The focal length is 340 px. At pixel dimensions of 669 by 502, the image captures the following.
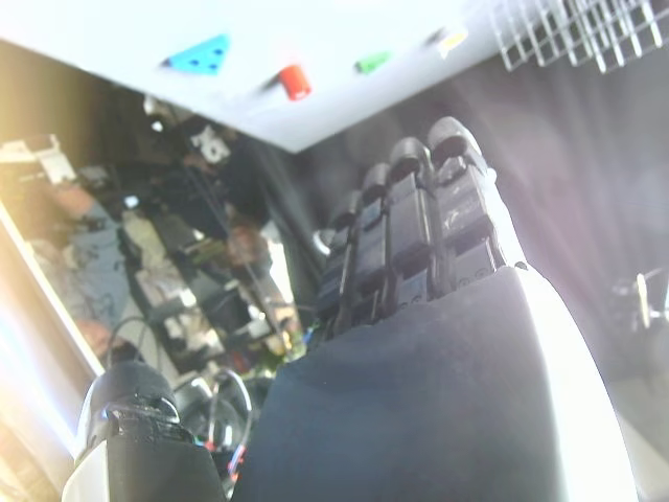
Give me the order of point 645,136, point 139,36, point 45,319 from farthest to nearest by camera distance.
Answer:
point 645,136 > point 45,319 > point 139,36

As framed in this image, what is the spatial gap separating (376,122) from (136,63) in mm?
687

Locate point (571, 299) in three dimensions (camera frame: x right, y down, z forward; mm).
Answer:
(584, 88, 939)

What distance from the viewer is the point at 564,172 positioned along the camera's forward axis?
83.6 centimetres

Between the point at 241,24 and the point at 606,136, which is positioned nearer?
the point at 241,24

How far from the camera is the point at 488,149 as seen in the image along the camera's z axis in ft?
2.834

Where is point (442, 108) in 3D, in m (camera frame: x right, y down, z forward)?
(0.210, -0.393, 0.848)

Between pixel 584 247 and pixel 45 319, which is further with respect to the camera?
pixel 584 247

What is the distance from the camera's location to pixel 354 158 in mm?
939

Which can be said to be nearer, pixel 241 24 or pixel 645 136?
pixel 241 24

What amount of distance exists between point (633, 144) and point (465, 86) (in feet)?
1.303

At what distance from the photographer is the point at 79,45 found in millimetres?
223

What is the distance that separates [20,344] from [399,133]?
82.2 cm

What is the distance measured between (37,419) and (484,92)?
979 millimetres

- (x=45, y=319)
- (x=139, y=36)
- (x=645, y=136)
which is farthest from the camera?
(x=645, y=136)

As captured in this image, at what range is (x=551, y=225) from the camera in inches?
34.95

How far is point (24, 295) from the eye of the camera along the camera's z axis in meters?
0.382

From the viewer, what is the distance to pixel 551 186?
2.813ft

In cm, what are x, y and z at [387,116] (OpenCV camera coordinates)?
(7.6, -38.3, 87.3)

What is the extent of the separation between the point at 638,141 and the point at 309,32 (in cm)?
77.7

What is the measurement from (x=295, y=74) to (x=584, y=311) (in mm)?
943

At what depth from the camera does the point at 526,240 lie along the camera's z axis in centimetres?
91.9

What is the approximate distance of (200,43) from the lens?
0.286 m
